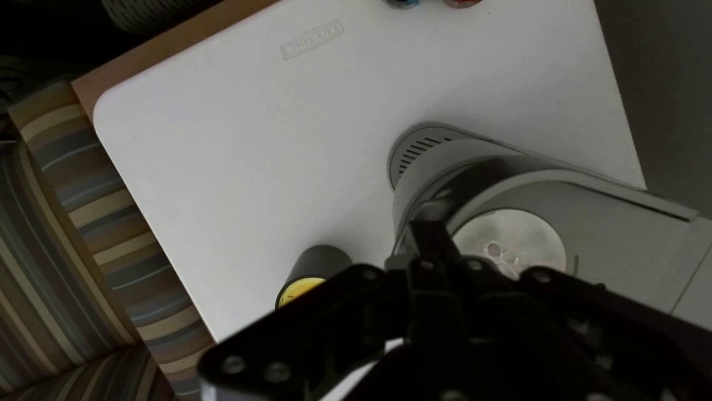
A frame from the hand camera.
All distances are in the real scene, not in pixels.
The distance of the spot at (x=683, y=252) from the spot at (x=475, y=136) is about 11.7 in.
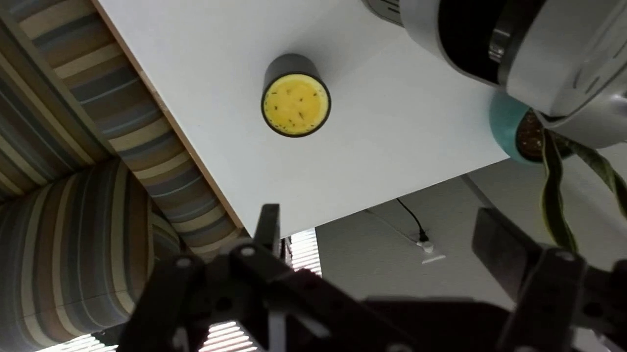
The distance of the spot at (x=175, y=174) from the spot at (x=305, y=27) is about 14.3 in.
